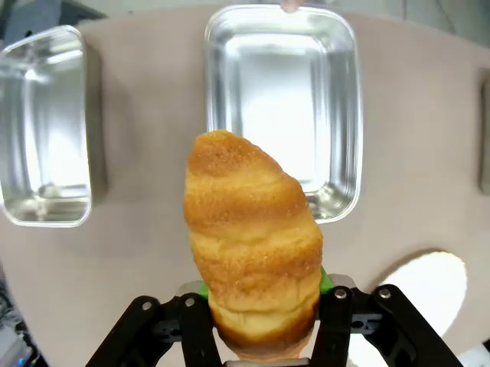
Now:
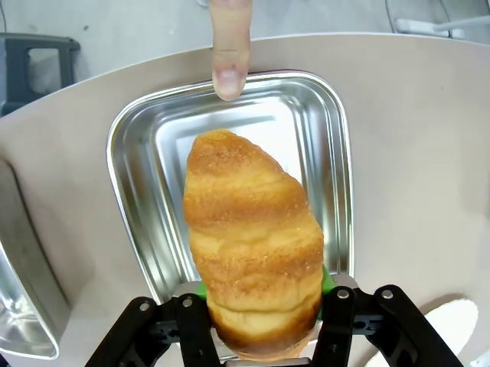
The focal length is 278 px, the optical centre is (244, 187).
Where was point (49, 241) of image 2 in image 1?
[112, 118]
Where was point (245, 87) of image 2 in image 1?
[297, 15]
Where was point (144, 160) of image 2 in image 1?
[220, 54]
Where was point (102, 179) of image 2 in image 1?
[178, 72]
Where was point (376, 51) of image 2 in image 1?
[378, 26]
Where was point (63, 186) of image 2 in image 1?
[143, 74]
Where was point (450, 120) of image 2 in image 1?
[434, 85]
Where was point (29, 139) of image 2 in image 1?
[124, 36]
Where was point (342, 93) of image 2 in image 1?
[353, 47]
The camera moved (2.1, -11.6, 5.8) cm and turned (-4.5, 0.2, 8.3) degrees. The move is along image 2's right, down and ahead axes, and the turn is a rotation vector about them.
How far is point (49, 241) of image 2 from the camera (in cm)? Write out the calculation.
Match in image 1: (112, 118)
Lens distortion: too large to triangulate
Estimated depth ≈ 19.2 cm
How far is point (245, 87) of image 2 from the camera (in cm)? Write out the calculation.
Match in image 1: (297, 15)
Lens distortion: too large to triangulate
Estimated depth ≈ 13.1 cm
